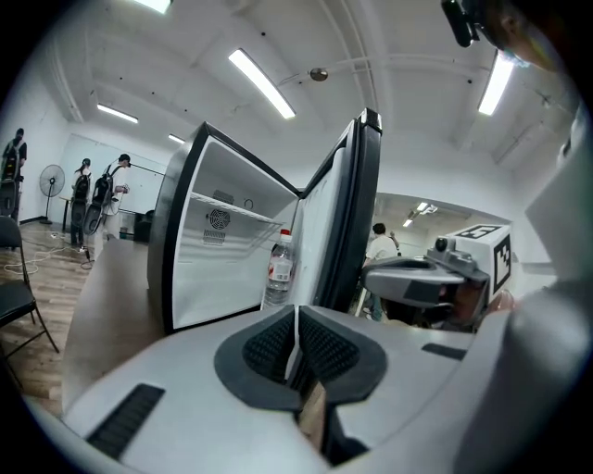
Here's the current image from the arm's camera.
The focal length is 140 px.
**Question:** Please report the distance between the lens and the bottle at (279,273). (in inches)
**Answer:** 17.7

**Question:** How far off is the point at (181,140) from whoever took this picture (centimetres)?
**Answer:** 274.1

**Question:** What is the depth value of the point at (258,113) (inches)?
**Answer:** 106.4

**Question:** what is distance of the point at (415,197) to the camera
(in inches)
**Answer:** 77.8

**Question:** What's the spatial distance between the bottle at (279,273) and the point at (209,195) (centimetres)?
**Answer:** 36.6

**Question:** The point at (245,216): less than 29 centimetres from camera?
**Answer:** nope

